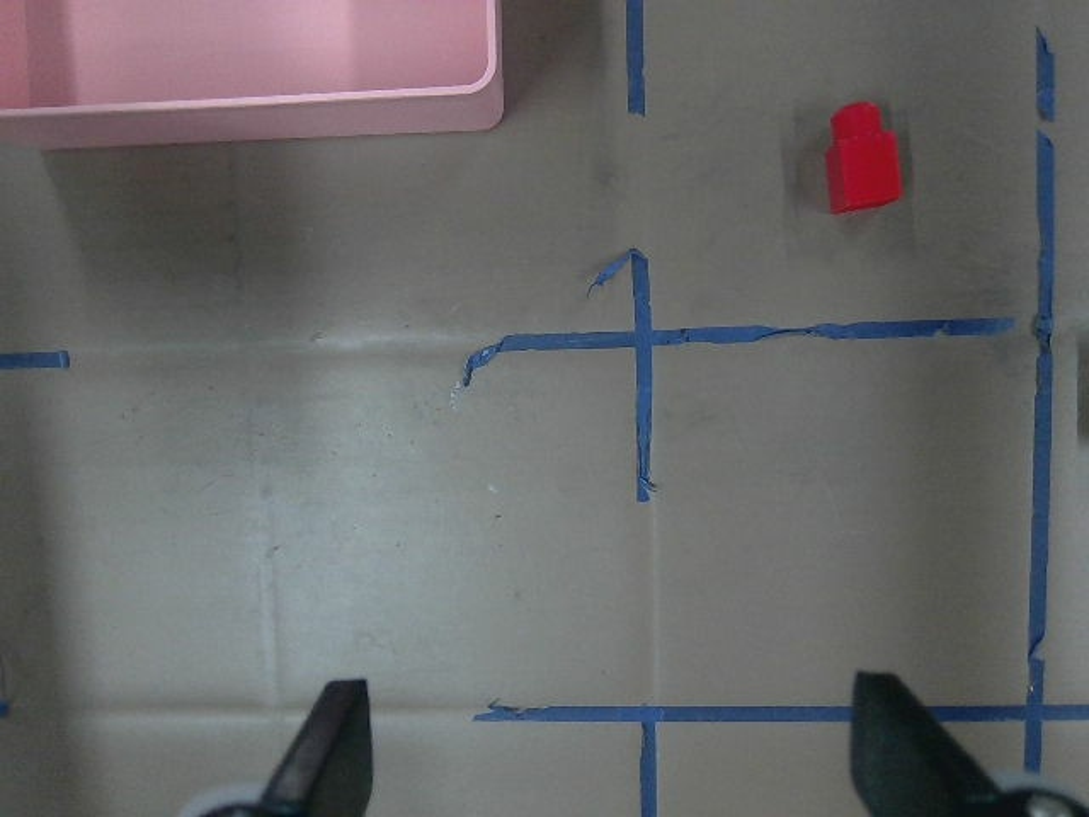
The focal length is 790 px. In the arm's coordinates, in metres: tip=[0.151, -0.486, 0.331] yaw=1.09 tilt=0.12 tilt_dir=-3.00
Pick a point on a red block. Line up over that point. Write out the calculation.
Red block: at (863, 154)
Spot straight below the gripper: (606, 491)
Offset right in the image ≈ 0.147 m
Offset up in the image ≈ 0.192 m
Image right, in the arm's axes = (cos(yaw), sin(yaw)) = (cos(1.09), sin(1.09)) = (0.462, 0.887)
Image up, in the arm's axes = (-sin(yaw), cos(yaw)) = (-0.887, 0.462)
Move = offset right * image right + offset up * image up = 0.147 * (0.462, 0.887) + 0.192 * (-0.887, 0.462) = (-0.102, 0.219) m
Goal = tip + move = (0.151, -0.486) + (-0.102, 0.219) = (0.049, -0.267) m
Length of the move = sqrt((-0.102)^2 + 0.219^2) = 0.242 m
Already lined up (within 0.02 m)? 0.242 >= 0.02, so no
